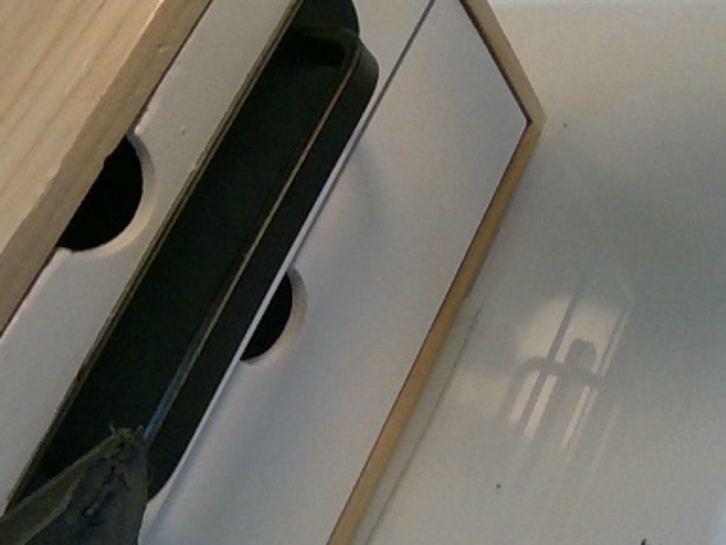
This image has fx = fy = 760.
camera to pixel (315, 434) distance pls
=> Looks like 0.314 m.
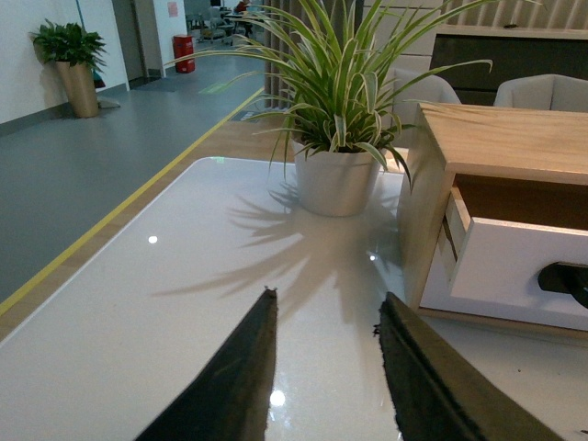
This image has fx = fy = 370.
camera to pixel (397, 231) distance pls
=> Looks like 0.651 m.
